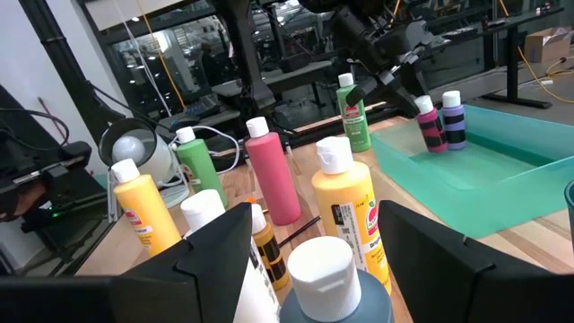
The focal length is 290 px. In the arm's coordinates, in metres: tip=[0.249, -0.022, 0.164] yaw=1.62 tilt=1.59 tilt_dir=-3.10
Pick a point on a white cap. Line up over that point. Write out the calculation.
White cap: at (321, 267)
Going straight down, the gripper lands at: (337, 267)
Gap right in the image ≈ -0.006 m
Gap up in the image ≈ 0.000 m
Image right, in the arm's axes = (cos(yaw), sin(yaw)) = (cos(1.62), sin(1.62)) = (-0.049, 0.999)
Image up, in the arm's axes = (-sin(yaw), cos(yaw)) = (-0.999, -0.049)
Move = gap right × image right + gap up × image up = -0.006 × (-0.049, 0.999) + 0.000 × (-0.999, -0.049) = (0.000, -0.006) m
New position = tip + move = (0.249, -0.022) + (0.000, -0.006) = (0.249, -0.028) m
Length of the move = √(0.000² + (-0.006)²) = 0.006 m
Lined up to begin with (within 0.02 m)? 0.006 < 0.02, so yes
